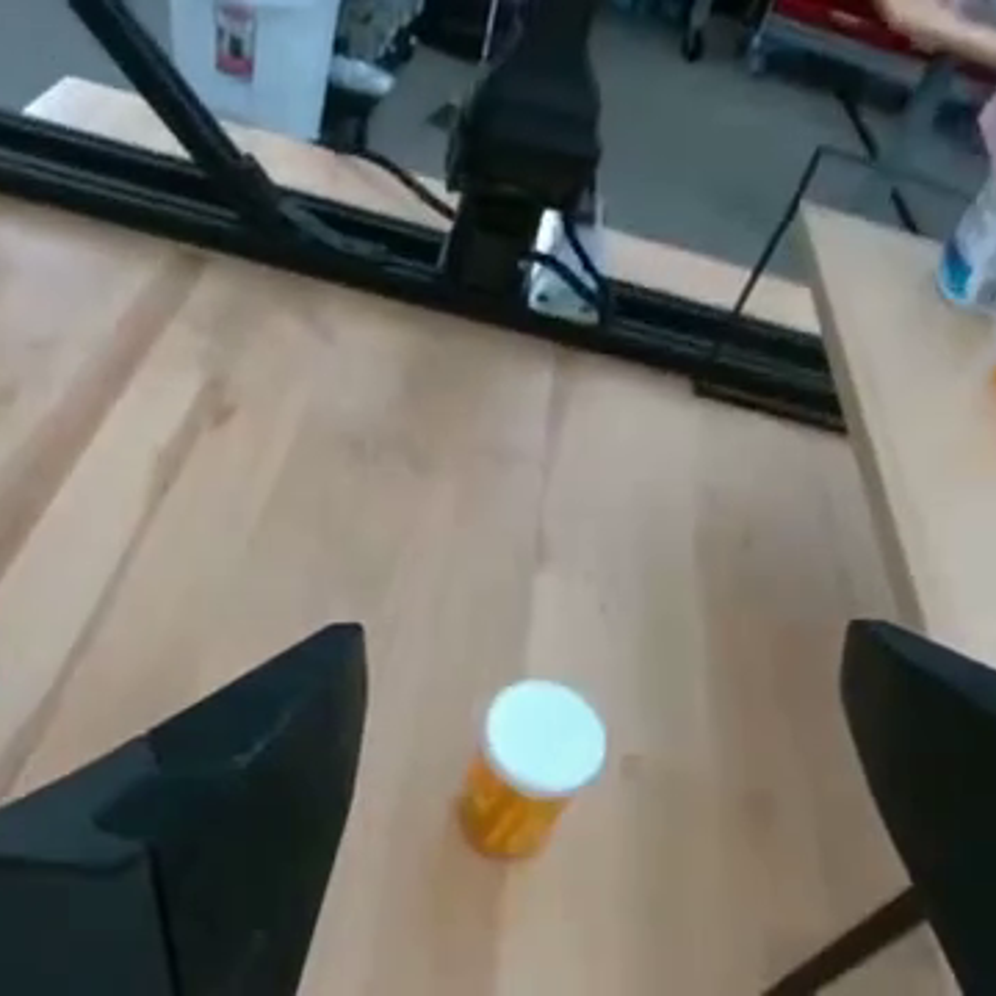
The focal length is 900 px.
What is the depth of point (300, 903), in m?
0.084
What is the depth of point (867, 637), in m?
0.101
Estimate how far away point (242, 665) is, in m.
0.384
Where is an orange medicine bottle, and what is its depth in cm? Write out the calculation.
Pixel: (540, 762)
Edge pixels: (479, 755), (582, 788)
Size in the image = √((582 - 479)² + (788 - 755)²) = 108 px
Actual size ≈ 3.8 cm
Depth = focal length · actual size / size in the image = 900 · 3.8 / 108 = 31.7 cm
